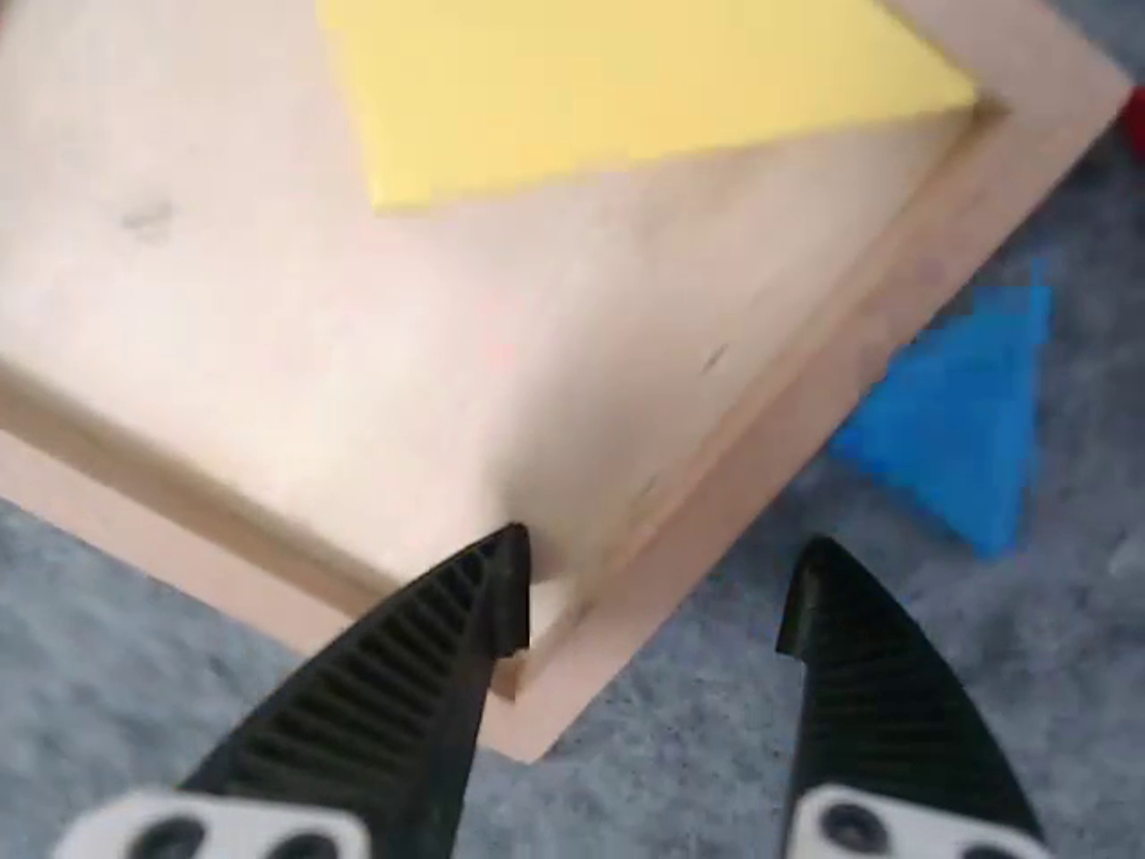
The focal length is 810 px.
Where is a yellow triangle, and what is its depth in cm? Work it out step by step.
Pixel: (607, 81)
Edges: (347, 104), (968, 104)
Size in the image = 968 − 347 = 621 px
Real size ≈ 7.3 cm
Depth = focal length × real size / size in the image = 810 × 7.3 / 621 = 9.5 cm
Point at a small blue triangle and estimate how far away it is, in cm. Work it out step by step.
Pixel: (956, 421)
Edges: (915, 501), (1051, 302)
Size in the image = √((1051 − 915)² + (501 − 302)²) = 241 px
Real size ≈ 3.1 cm
Depth = focal length × real size / size in the image = 810 × 3.1 / 241 = 10.4 cm
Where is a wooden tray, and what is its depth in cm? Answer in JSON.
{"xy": [773, 473], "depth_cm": 11.0}
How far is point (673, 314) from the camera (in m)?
0.108
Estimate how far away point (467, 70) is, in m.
0.095
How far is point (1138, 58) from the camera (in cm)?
9.6
